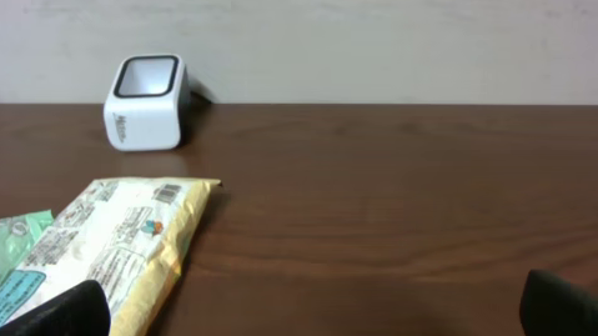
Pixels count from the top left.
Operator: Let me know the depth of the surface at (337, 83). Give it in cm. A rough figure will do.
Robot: Somewhere near 58 centimetres.
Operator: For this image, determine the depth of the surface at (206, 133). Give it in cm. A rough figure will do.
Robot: 53 centimetres from the camera.
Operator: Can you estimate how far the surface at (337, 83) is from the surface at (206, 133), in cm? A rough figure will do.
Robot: Approximately 20 centimetres.
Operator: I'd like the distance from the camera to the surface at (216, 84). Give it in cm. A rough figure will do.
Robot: Estimated at 59 centimetres.
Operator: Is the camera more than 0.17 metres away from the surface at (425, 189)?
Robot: yes
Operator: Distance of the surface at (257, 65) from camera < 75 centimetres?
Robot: yes
